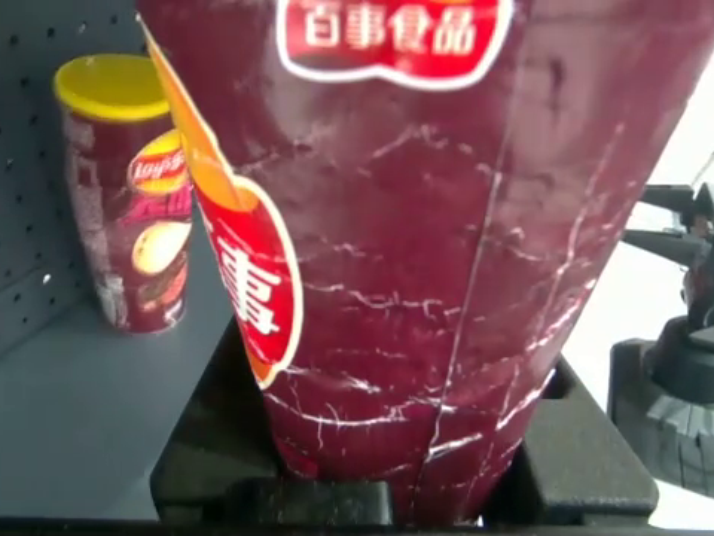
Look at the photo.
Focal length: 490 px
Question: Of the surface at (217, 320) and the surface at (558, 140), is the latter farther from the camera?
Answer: no

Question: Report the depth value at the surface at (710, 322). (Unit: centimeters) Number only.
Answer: 42.9

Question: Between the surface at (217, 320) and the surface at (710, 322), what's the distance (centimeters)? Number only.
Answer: 41.8

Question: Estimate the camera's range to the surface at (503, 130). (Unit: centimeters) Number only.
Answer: 3.8

